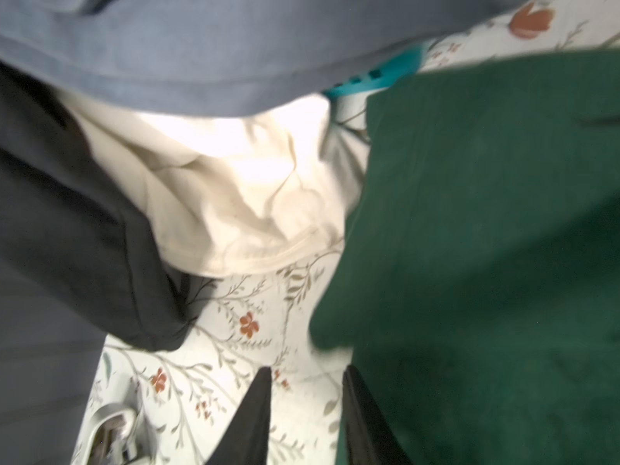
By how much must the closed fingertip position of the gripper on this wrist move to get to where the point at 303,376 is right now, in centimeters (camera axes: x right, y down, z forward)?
(-0.1, 2.0, 4.3)

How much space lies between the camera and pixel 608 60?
0.102 m

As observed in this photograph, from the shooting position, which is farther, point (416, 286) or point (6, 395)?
point (6, 395)

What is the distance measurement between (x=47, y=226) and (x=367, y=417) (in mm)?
153

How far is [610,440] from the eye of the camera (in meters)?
0.081

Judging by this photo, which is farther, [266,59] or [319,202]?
[319,202]

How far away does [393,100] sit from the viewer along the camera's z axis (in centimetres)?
13.9

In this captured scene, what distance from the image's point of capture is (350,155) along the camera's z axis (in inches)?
5.50

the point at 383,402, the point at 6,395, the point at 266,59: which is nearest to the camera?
the point at 266,59

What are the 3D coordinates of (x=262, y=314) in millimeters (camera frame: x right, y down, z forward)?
(-29, 46, 156)

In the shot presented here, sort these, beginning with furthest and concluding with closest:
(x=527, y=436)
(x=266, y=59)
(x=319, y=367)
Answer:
(x=319, y=367) > (x=527, y=436) > (x=266, y=59)

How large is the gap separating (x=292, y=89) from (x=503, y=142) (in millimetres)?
96

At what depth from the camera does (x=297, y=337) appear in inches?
5.62

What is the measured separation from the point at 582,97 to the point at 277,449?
19.9cm

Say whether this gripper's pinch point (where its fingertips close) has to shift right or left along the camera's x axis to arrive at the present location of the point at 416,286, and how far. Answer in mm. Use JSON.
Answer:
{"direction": "right", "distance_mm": 49}

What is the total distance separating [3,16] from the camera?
0.072 m

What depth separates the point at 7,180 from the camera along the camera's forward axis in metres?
0.108

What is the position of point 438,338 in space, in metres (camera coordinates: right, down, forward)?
(0.052, 0.040, 0.106)

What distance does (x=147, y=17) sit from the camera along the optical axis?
0.209 ft

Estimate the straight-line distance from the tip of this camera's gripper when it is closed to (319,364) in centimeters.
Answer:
4.2

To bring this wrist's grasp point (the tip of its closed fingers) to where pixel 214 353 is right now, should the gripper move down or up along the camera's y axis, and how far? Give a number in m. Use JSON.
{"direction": "down", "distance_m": 0.022}

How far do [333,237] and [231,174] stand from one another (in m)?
0.083

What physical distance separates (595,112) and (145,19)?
0.495 feet

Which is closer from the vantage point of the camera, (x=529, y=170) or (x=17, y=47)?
(x=17, y=47)

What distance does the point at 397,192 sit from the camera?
0.417 feet

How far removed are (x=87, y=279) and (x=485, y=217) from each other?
0.625 ft

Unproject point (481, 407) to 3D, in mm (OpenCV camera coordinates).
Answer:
(62, 59, 96)
